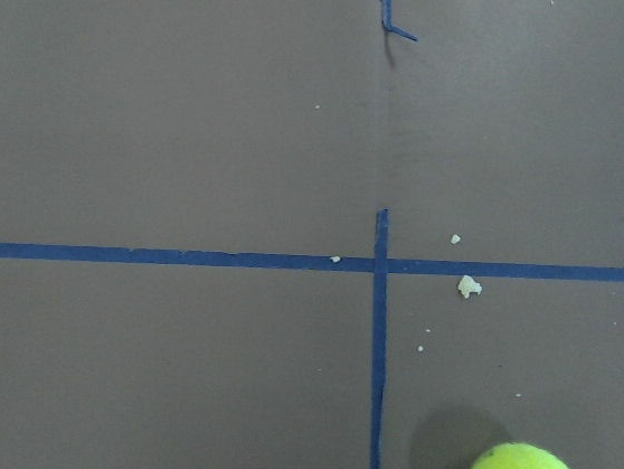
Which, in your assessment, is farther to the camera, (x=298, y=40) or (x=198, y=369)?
(x=298, y=40)

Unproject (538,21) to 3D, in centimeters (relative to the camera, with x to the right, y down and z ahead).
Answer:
(17.4, -16.3, 40.5)

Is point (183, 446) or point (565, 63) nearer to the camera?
point (183, 446)

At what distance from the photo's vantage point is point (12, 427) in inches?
12.33

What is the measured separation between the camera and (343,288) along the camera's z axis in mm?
354

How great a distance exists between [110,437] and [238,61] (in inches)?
10.45

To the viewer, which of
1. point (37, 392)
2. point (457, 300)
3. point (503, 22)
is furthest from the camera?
point (503, 22)

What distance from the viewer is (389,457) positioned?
341 millimetres

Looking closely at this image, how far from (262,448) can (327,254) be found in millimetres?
132

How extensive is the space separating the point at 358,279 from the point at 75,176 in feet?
0.665

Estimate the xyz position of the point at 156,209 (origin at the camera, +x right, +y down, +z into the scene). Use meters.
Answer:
(-0.105, -0.017, 0.345)

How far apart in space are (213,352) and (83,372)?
0.082 m

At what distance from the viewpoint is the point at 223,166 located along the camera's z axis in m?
0.356

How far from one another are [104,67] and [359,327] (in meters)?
0.251

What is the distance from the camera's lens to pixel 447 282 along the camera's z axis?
36.4 centimetres

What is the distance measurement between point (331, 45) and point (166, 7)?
12.2 centimetres

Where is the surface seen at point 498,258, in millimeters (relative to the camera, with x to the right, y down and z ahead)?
(131, 17, 371)

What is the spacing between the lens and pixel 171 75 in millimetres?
361

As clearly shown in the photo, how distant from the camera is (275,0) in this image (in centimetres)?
37.9

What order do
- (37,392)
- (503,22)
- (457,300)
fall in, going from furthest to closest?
(503,22) > (457,300) > (37,392)

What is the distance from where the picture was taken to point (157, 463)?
0.321m

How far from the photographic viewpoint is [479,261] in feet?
1.211

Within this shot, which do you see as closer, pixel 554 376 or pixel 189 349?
pixel 189 349
